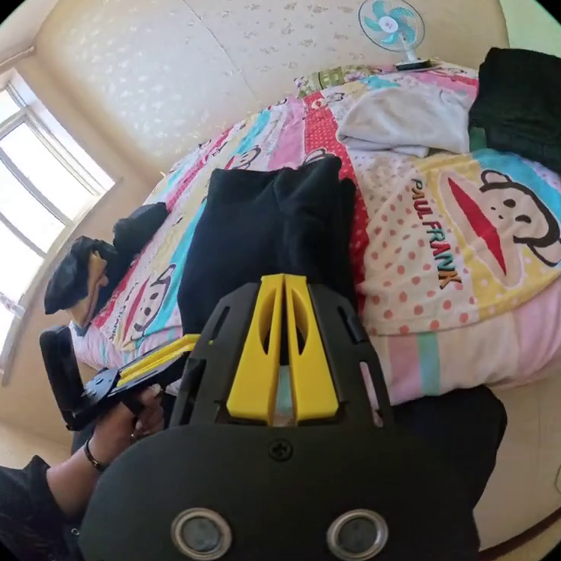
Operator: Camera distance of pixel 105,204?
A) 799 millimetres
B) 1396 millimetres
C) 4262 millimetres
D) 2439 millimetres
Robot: B
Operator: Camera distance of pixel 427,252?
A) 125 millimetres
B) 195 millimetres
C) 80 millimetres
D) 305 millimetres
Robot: B
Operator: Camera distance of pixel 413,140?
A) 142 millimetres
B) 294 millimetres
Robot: B
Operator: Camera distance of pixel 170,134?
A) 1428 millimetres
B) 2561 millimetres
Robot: A
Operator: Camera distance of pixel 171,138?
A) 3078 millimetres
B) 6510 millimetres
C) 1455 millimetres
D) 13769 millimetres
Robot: C
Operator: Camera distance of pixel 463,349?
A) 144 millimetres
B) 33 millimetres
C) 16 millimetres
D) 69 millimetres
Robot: A
